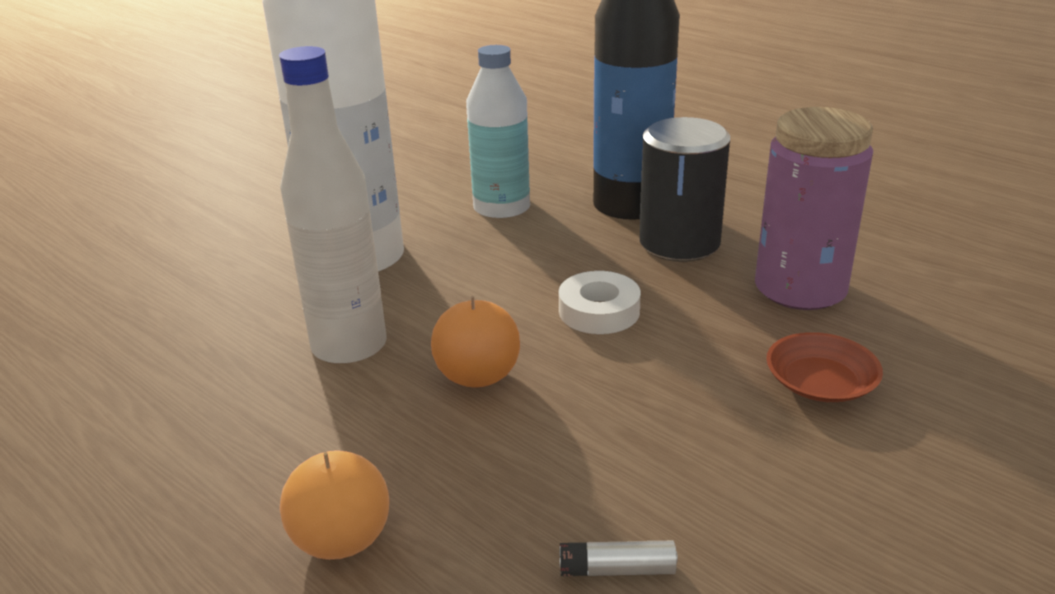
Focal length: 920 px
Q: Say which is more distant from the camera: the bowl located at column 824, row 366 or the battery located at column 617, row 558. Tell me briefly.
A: Farther: the bowl
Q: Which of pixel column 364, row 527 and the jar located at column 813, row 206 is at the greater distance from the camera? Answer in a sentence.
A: The more distant is the jar located at column 813, row 206.
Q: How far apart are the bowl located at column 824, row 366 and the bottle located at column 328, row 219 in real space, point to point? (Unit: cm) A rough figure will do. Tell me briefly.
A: Close to 37 centimetres.
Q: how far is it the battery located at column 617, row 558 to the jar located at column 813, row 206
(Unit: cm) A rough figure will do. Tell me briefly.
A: Roughly 33 centimetres in a straight line.
